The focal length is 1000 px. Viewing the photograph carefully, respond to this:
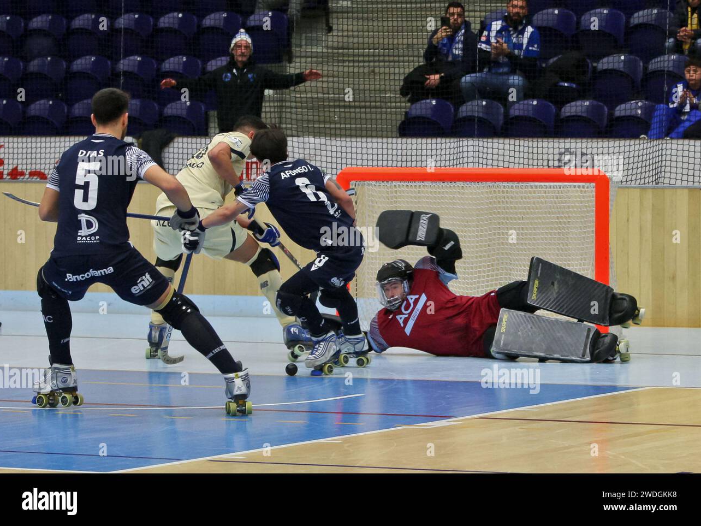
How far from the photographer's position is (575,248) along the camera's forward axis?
8768 millimetres

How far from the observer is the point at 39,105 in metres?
11.9

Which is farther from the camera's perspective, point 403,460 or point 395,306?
point 395,306

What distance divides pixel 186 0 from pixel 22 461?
9374mm

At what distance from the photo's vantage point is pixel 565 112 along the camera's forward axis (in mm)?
10112

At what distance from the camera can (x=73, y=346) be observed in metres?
8.01

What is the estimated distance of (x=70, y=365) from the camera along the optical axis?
535 cm

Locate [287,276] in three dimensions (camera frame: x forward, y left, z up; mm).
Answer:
(10093, 634, -132)

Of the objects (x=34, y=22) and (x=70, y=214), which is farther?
(x=34, y=22)

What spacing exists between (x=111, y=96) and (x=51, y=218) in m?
0.71

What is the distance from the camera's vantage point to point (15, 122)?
12.0 metres

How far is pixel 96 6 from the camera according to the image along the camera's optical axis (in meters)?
12.8

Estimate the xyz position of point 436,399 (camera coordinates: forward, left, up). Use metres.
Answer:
(5.60, -0.48, -0.76)

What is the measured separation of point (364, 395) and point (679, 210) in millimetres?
4675

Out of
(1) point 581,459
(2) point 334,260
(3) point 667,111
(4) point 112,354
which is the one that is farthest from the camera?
(3) point 667,111

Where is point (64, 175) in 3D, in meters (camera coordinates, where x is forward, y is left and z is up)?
(4.99, 1.42, 0.44)

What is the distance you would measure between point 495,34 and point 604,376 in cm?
500

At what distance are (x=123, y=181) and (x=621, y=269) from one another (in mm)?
5688

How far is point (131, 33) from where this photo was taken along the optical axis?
12.3m

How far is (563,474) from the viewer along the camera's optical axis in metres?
3.66

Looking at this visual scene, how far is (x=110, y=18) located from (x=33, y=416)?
27.9ft

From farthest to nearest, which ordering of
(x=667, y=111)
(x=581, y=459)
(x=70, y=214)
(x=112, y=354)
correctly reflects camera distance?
(x=667, y=111)
(x=112, y=354)
(x=70, y=214)
(x=581, y=459)

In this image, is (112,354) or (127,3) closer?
(112,354)
